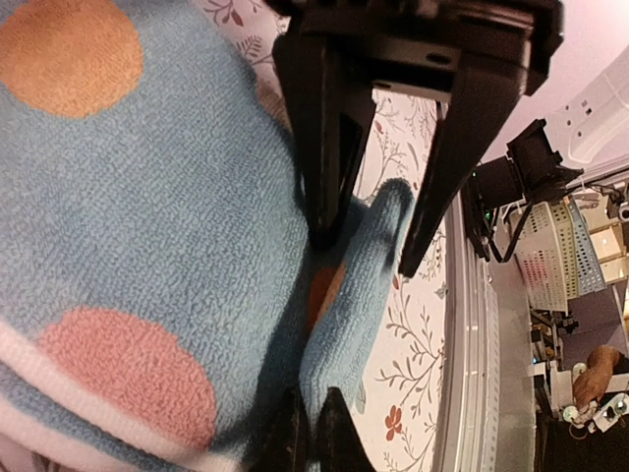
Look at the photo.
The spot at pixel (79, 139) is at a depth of 6.5 cm.
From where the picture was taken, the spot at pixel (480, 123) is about 8.3 cm away.
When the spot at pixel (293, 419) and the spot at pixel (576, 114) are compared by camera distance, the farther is the spot at pixel (576, 114).
